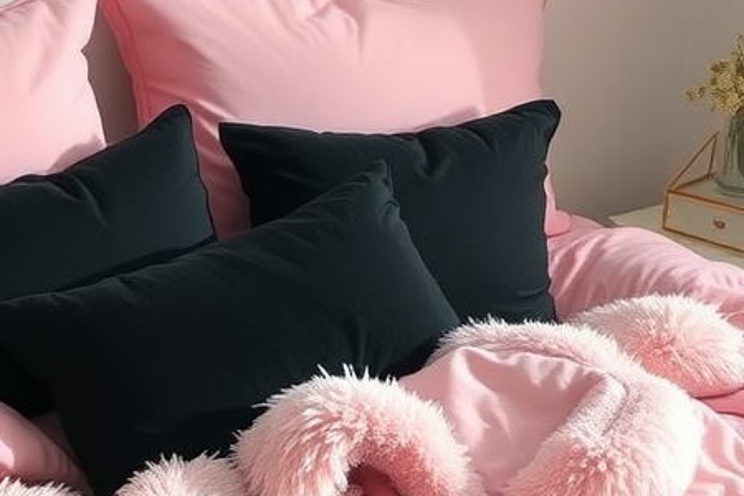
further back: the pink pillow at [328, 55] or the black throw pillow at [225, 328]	the pink pillow
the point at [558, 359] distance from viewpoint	299 centimeters
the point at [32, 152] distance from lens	312 centimeters
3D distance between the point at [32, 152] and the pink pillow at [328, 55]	51 centimeters
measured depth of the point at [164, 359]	284 centimeters
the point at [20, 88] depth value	312 centimeters
